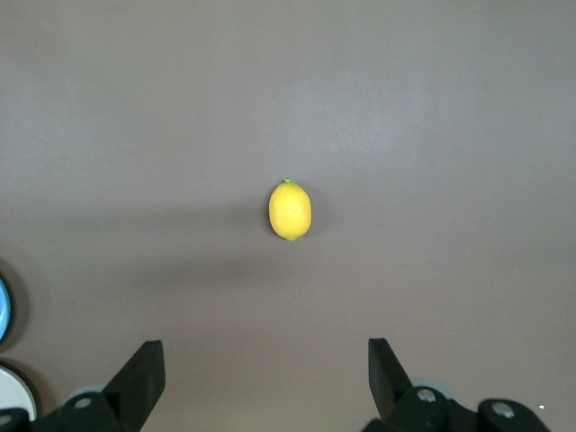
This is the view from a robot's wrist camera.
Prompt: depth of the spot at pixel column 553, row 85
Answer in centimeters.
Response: around 54.5 centimeters

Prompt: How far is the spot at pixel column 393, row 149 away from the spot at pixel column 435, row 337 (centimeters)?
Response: around 33.5 centimeters

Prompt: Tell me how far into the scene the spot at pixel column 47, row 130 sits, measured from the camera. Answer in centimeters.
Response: around 55.2 centimeters

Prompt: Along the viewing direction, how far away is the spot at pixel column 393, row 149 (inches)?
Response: around 21.9 inches

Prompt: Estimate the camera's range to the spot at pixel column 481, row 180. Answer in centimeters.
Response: around 56.6 centimeters

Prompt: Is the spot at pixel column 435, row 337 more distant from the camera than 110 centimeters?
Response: no

